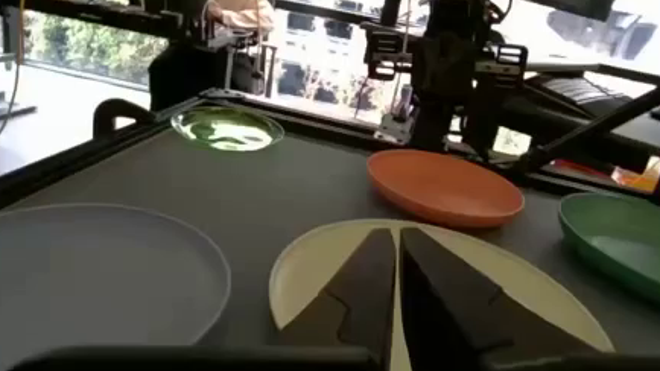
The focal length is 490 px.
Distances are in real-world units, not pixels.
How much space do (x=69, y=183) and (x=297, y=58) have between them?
294.9cm

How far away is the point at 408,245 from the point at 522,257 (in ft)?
1.539

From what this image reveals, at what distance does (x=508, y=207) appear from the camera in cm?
59.2

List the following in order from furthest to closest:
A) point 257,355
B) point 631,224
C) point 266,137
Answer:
point 266,137
point 631,224
point 257,355

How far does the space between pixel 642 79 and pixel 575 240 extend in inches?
121.76

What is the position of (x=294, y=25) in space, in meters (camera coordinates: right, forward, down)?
(-0.237, 3.245, -1.071)

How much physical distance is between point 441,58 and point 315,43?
2.848 metres

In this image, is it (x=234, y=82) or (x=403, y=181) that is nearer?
(x=403, y=181)

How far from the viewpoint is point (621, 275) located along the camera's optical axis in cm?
47.7

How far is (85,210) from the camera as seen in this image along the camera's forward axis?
406 millimetres

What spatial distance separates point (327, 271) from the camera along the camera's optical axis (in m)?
0.411

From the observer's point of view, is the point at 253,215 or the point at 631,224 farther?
the point at 631,224

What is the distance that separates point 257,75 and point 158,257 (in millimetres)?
2291

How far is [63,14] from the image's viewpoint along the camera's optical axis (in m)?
2.051

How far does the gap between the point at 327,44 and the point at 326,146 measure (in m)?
2.668

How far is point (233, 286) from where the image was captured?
0.394 metres

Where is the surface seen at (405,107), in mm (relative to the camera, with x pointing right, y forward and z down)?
(132, 851, -137)

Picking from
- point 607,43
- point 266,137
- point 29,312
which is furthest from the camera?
point 607,43

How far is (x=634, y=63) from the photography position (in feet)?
9.767

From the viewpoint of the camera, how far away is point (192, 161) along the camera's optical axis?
0.601 metres

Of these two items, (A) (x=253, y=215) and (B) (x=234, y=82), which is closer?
(A) (x=253, y=215)

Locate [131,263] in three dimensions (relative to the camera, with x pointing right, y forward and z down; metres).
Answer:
(-0.157, 0.397, 0.062)

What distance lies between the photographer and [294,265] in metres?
0.409
